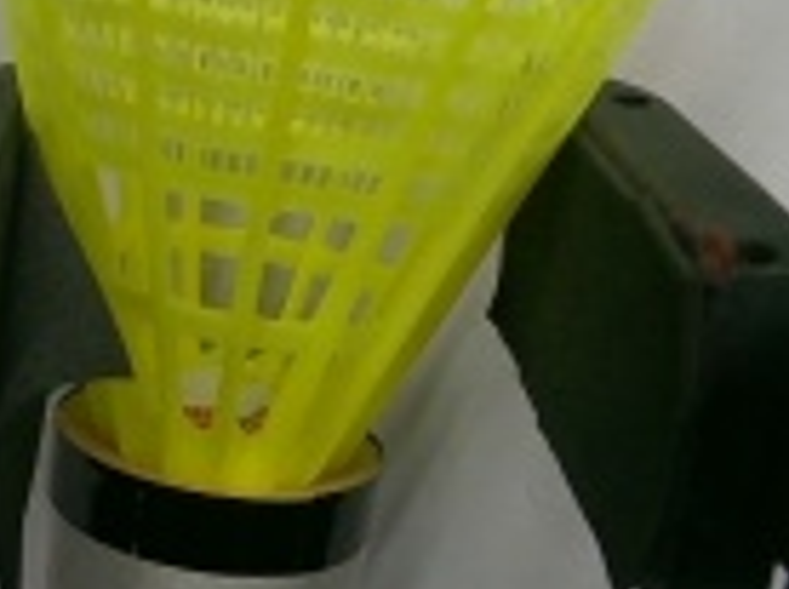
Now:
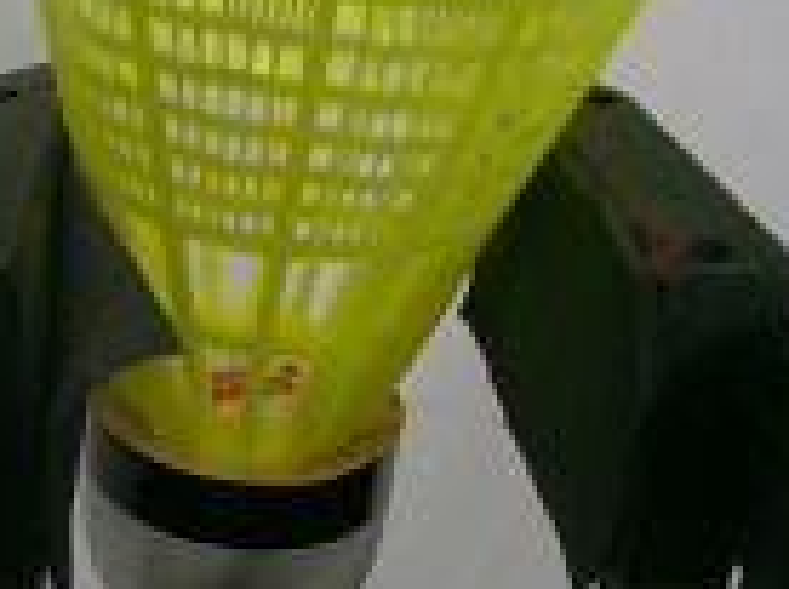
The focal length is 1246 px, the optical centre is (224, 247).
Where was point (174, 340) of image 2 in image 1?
moved
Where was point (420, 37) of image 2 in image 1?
moved
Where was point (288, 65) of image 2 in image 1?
moved
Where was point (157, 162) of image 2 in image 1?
moved
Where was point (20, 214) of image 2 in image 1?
on the gripper
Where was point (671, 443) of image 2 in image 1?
on the gripper
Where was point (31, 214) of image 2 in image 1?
on the gripper
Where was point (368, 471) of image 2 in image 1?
on the gripper
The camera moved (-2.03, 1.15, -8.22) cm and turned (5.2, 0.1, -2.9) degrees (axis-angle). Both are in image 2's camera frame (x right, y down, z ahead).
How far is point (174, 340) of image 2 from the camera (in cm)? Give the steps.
In image 1: it moved, so can't triangulate
Depth by eye ≈ 8.7 cm
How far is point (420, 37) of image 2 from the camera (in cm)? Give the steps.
In image 1: it moved, so can't triangulate
Depth by eye ≈ 7.4 cm
